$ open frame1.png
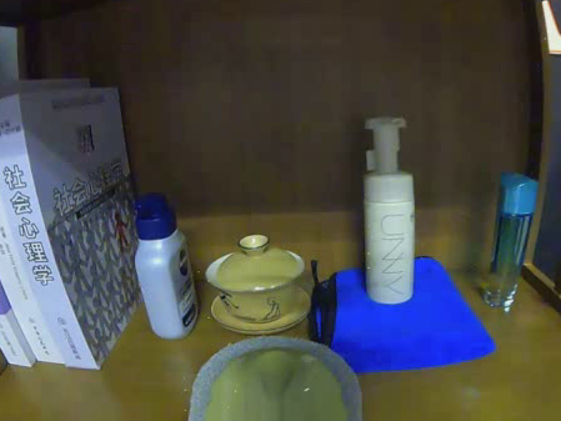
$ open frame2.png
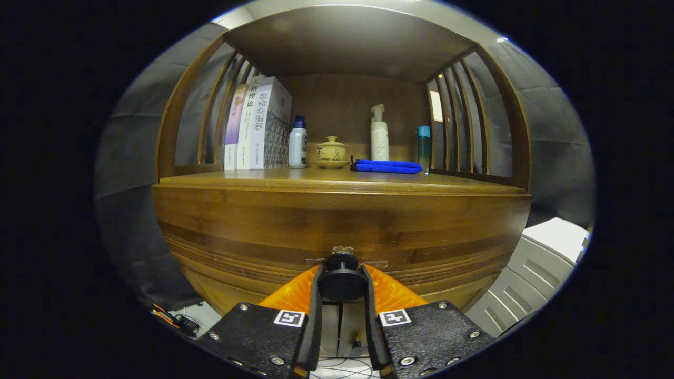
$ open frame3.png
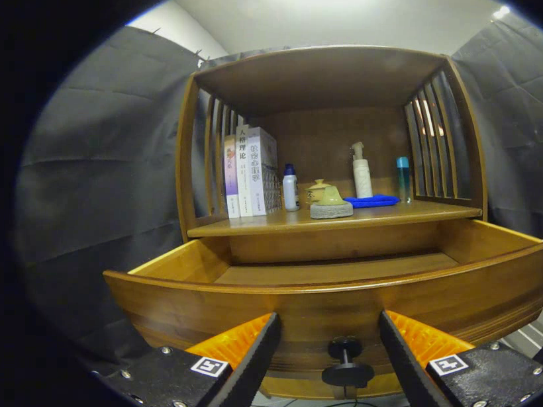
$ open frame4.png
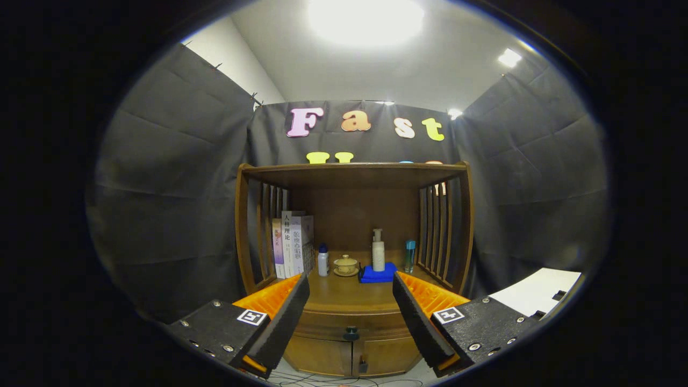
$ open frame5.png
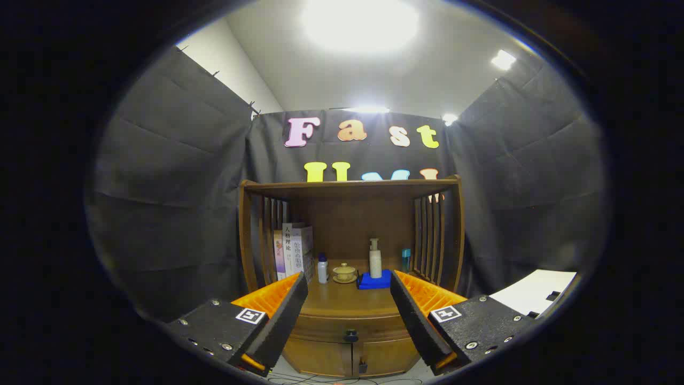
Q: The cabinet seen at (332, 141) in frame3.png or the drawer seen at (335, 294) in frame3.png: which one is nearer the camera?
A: The drawer.
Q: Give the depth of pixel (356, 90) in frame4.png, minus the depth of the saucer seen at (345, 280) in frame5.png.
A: 1695 mm.
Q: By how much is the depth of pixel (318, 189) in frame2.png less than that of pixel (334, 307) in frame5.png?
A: 266 mm.
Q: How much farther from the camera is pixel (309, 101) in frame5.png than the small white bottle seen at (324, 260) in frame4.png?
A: 1925 mm.
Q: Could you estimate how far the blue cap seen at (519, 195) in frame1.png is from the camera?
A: About 306 mm.
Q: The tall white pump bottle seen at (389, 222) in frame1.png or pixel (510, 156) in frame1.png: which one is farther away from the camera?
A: Pixel (510, 156) in frame1.png.
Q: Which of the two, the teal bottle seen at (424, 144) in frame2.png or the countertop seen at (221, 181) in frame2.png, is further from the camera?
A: The teal bottle.
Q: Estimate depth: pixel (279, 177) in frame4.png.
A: About 434 mm.
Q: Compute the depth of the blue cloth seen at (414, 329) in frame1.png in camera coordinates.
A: About 295 mm.
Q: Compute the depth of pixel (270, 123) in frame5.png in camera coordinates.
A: About 1321 mm.
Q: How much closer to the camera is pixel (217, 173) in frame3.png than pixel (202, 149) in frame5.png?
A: 242 mm.
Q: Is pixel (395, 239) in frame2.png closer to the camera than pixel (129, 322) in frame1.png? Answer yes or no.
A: Yes.
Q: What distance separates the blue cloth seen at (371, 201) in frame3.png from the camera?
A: About 460 mm.
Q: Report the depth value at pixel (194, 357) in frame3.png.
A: About 71 mm.
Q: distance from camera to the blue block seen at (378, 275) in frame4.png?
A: About 525 mm.
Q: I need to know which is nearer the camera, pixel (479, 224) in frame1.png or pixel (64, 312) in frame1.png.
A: Pixel (64, 312) in frame1.png.
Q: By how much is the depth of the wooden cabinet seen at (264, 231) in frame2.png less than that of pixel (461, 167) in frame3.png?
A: 179 mm.
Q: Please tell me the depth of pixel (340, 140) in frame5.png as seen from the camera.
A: About 1427 mm.
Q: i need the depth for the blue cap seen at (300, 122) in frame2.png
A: About 347 mm.
